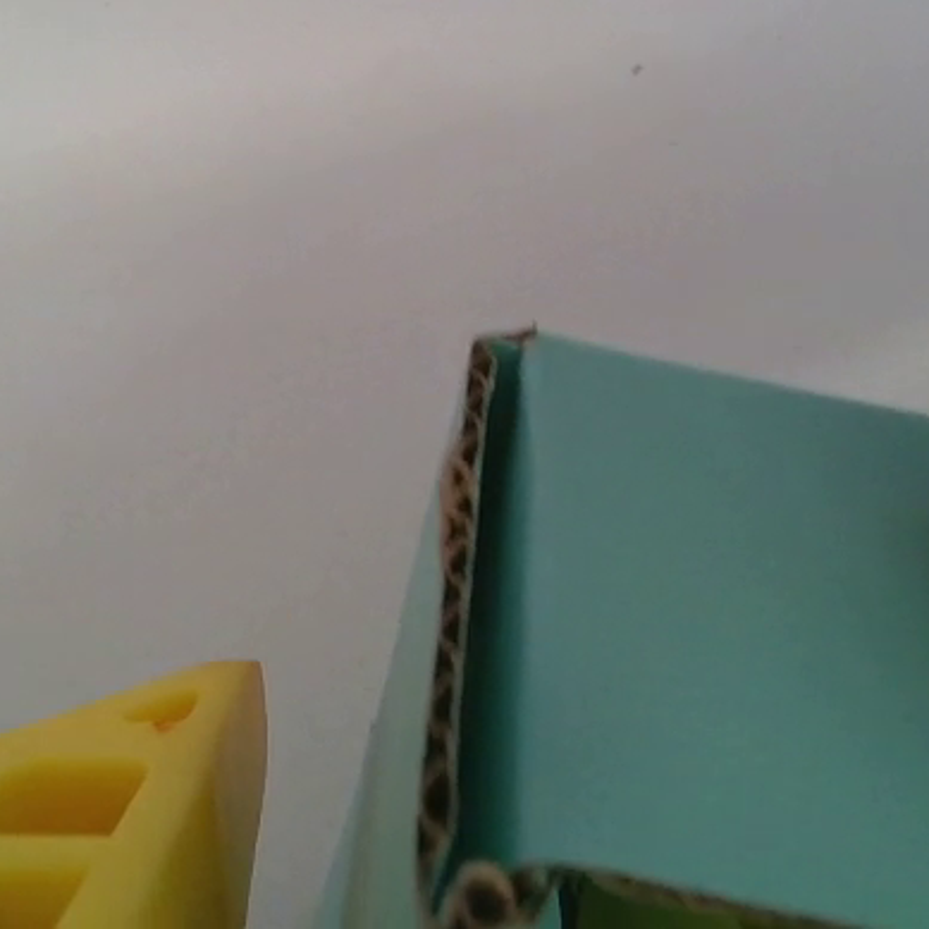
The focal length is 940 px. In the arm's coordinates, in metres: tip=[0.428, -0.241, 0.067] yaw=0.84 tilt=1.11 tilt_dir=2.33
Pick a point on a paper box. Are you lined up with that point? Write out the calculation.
Paper box: at (856, 731)
Spot straight below the gripper: (356, 810)
Error right in the image ≈ 0.024 m
Error up in the image ≈ -0.011 m, after correcting for the viewing angle (in raw pixels, the point is above the landing spot)
Image right, in the arm's axes = (cos(yaw), sin(yaw)) = (cos(0.84), sin(0.84)) = (0.667, 0.745)
Image up, in the arm's axes = (-sin(yaw), cos(yaw)) = (-0.745, 0.667)
Move = error right × image right + error up × image up = 0.024 × (0.667, 0.745) + (-0.011) × (-0.745, 0.667) = (0.024, 0.011) m
New position = tip + move = (0.428, -0.241) + (0.024, 0.011) = (0.452, -0.230) m
Length of the move = √(0.024² + 0.011²) = 0.026 m
Lined up (within 0.02 m)? 0.026 ≥ 0.02, so no
